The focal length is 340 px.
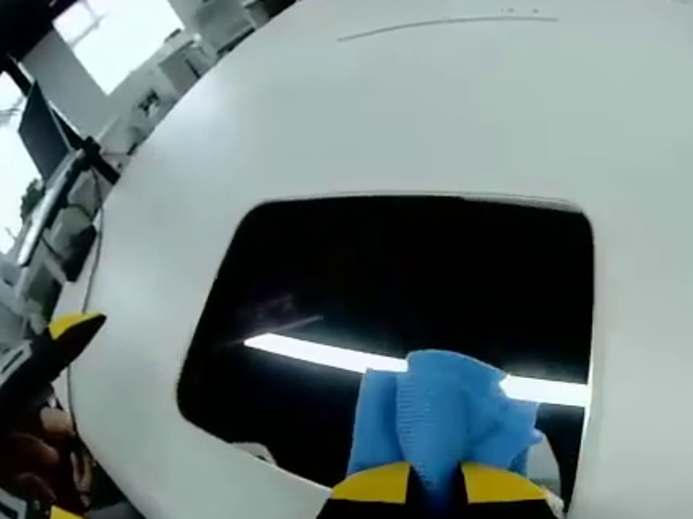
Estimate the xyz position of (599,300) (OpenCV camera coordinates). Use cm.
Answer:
(11.1, 1.5, 12.1)

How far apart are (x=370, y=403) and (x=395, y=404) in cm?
1.2

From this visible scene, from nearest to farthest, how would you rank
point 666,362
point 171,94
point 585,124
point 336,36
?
point 666,362 → point 585,124 → point 336,36 → point 171,94

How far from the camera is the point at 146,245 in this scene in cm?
33.0

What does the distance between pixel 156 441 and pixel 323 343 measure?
155 mm

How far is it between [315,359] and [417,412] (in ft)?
0.235

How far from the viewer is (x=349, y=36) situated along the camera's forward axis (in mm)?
426

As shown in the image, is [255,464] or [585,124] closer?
[255,464]

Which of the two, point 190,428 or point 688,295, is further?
point 190,428

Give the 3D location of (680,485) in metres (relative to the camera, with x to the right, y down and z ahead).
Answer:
(0.129, 0.087, 0.062)

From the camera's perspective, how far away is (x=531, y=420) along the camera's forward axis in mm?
99

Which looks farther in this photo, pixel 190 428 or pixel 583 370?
pixel 190 428

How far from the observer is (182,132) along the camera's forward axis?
49.2cm

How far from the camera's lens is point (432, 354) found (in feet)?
0.379

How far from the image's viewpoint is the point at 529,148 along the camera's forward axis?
0.183 meters

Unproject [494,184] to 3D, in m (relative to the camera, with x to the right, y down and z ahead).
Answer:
(0.081, -0.045, 0.179)

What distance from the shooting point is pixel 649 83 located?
17.7 centimetres

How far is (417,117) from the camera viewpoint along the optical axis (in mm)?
241

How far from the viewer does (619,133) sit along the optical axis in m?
0.163

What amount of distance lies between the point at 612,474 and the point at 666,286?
9.3 cm

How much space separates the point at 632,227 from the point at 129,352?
0.377 metres

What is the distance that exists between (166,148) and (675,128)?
0.636 m

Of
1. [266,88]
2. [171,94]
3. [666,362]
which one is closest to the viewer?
[666,362]
